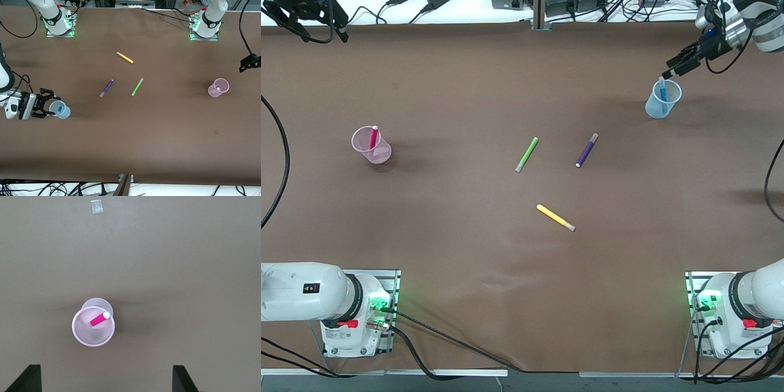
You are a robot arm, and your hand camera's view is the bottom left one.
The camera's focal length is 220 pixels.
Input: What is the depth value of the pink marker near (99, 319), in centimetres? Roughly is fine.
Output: Estimated at 50 centimetres.
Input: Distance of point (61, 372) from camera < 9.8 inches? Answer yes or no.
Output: No.
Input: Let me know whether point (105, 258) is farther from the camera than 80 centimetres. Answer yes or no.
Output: No.
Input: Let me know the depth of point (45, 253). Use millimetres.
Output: Depth: 522 millimetres.
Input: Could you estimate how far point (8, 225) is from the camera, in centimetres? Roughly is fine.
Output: 50 centimetres.
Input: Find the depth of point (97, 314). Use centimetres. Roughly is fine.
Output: It's roughly 52 centimetres from the lens.
